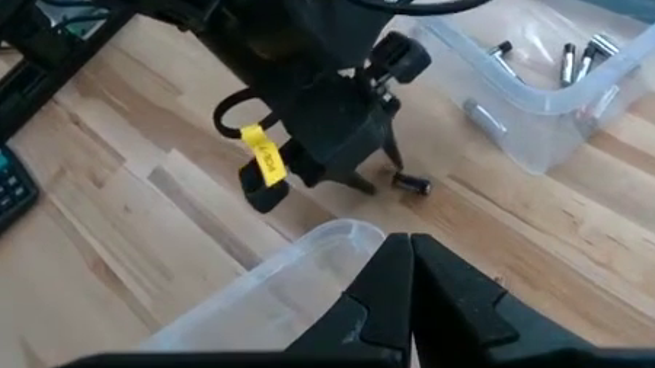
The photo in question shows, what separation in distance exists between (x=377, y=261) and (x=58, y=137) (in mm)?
611

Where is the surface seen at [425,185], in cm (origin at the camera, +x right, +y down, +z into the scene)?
(8.6, 0.1, 41.0)

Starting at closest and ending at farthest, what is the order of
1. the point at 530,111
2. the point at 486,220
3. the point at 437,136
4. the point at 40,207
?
the point at 530,111, the point at 486,220, the point at 437,136, the point at 40,207

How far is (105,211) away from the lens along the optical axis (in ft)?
1.721

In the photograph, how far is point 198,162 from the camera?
0.511m

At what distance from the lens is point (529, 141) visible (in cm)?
36.0

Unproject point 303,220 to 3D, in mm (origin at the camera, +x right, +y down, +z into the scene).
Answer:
(-21, 33, 443)

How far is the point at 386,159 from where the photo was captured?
440 mm

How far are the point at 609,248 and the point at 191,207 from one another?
14.99 inches

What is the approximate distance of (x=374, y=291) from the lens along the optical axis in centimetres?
7.4

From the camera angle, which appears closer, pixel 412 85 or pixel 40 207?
pixel 412 85

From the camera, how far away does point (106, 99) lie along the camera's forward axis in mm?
599

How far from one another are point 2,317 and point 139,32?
36.4 cm

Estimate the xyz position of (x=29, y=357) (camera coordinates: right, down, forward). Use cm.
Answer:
(-28.2, 16.5, 47.8)

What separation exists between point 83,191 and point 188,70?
7.03 inches

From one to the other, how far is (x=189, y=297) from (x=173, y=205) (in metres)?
0.100

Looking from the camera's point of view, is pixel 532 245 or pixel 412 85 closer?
pixel 532 245

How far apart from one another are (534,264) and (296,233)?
0.680 feet

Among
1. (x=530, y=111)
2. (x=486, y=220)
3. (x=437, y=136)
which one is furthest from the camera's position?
(x=437, y=136)

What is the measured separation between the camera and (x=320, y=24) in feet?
0.823

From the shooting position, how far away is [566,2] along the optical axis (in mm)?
446

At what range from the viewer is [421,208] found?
1.342 ft

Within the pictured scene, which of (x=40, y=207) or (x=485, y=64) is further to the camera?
(x=40, y=207)
